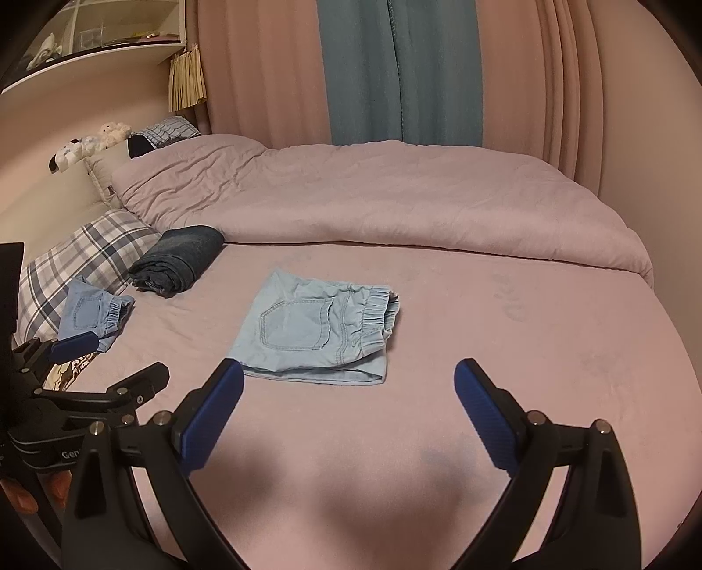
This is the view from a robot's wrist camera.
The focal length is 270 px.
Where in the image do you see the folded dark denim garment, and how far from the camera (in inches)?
column 180, row 259, 19.2 inches
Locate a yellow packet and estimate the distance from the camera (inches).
I'd need a view that shows the yellow packet, and this one doesn't.
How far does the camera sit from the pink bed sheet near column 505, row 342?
approximately 12.8 inches
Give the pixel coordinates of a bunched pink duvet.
column 395, row 206
